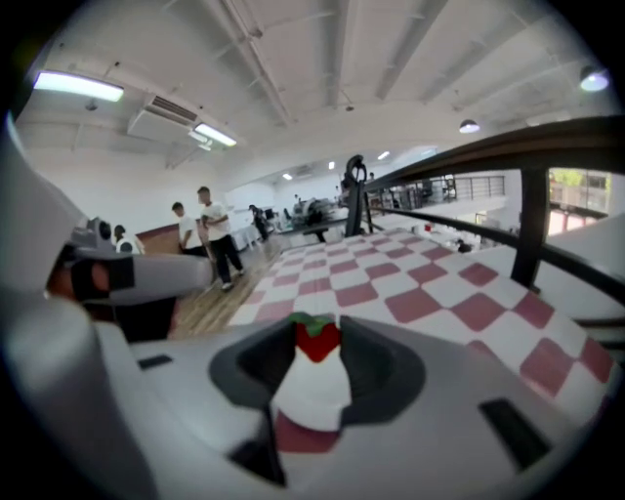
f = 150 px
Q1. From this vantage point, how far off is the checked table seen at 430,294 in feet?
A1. The distance between the camera and the checked table seen at 430,294 comes out to 0.7 feet.

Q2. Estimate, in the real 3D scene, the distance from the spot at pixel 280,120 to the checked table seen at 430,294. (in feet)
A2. The direct distance between the spot at pixel 280,120 and the checked table seen at 430,294 works out to 16.4 feet.

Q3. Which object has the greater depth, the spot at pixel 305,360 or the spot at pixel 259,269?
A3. Between the spot at pixel 305,360 and the spot at pixel 259,269, the one lying at greater depth is the spot at pixel 259,269.

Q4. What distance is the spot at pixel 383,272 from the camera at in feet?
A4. The spot at pixel 383,272 sits 1.1 feet from the camera.

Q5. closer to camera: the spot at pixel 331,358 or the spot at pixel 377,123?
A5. Out of the spot at pixel 331,358 and the spot at pixel 377,123, closest to the camera is the spot at pixel 331,358.

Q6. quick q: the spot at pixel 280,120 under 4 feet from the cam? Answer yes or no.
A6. No.

